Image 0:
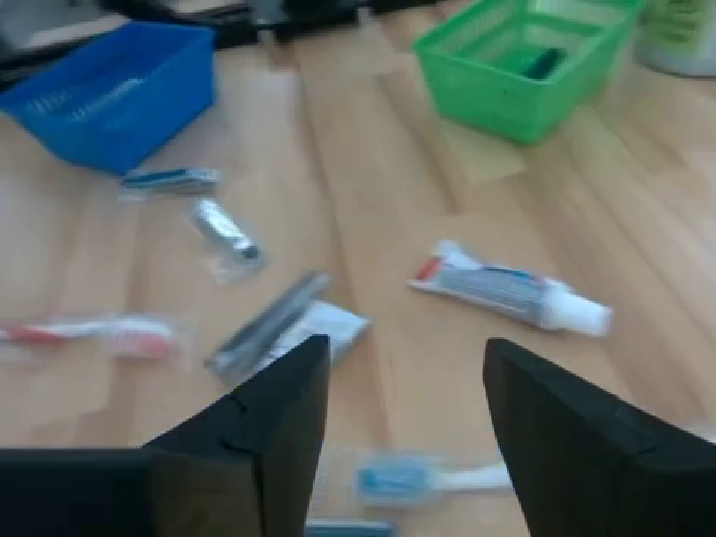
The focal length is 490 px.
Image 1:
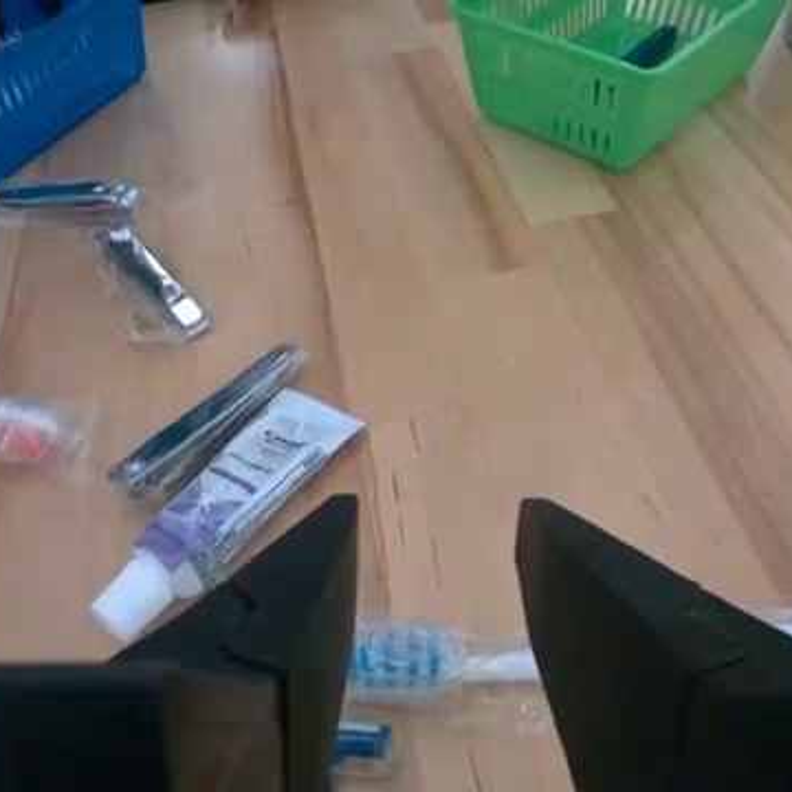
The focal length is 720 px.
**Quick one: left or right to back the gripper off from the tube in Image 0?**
left

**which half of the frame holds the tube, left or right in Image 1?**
left

